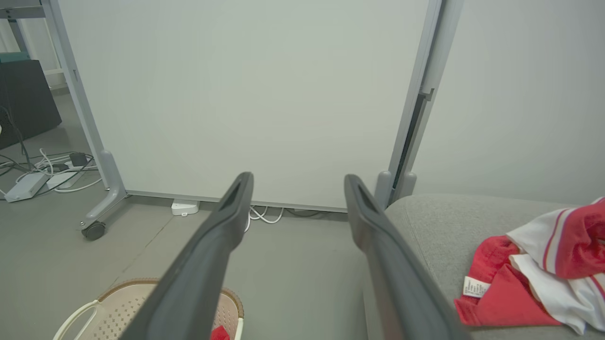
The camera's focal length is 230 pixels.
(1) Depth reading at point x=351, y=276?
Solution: The estimated depth of point x=351, y=276 from the camera is 0.672 m.
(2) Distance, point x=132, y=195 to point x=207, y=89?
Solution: The vector from point x=132, y=195 to point x=207, y=89 has a length of 0.626 m.
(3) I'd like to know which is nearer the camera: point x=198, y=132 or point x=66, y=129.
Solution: Between point x=198, y=132 and point x=66, y=129, the lens is nearest to point x=198, y=132.
